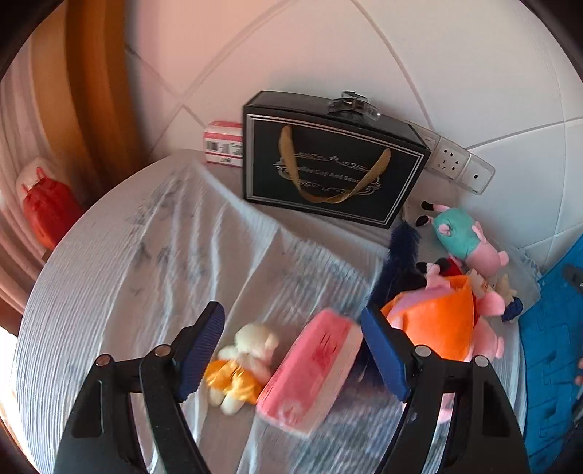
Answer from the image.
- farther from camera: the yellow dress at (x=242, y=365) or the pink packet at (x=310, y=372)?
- That would be the yellow dress.
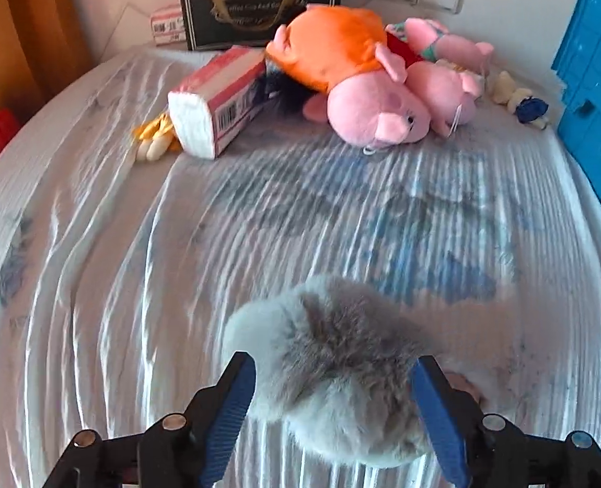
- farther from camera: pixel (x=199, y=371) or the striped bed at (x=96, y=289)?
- That would be the striped bed at (x=96, y=289).
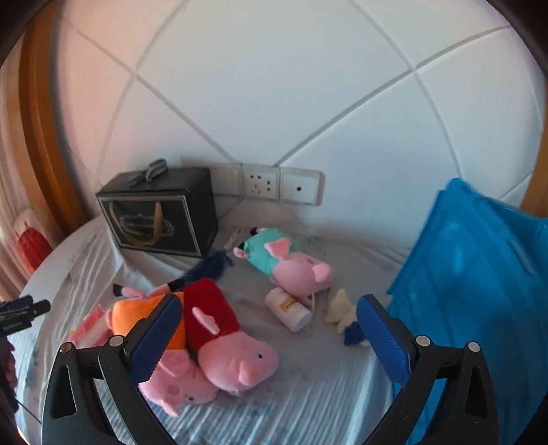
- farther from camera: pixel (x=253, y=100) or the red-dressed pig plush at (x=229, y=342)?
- That would be pixel (x=253, y=100).
